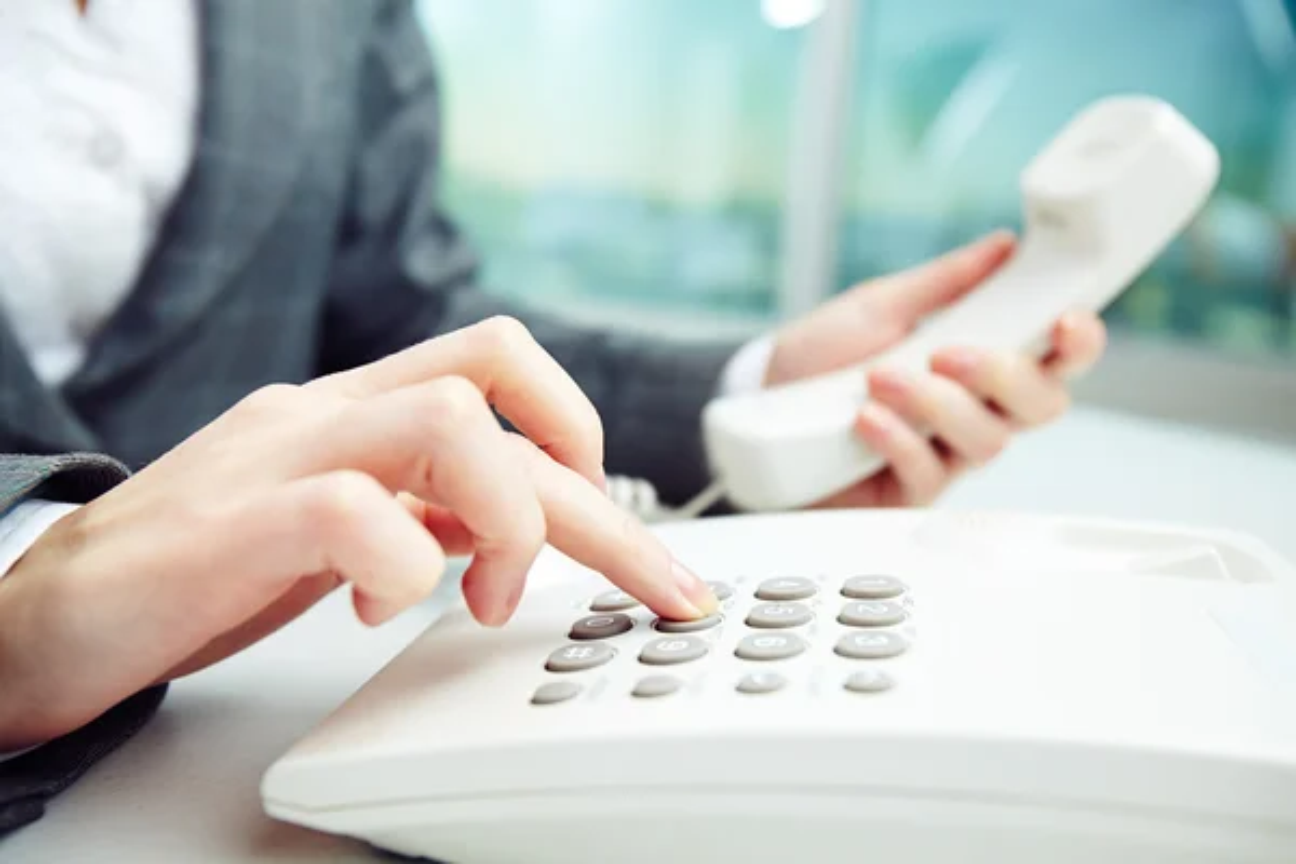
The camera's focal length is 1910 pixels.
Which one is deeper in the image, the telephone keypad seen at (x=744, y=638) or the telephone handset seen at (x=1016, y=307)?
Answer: The telephone handset.
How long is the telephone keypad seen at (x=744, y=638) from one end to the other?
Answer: About 0.077 m.
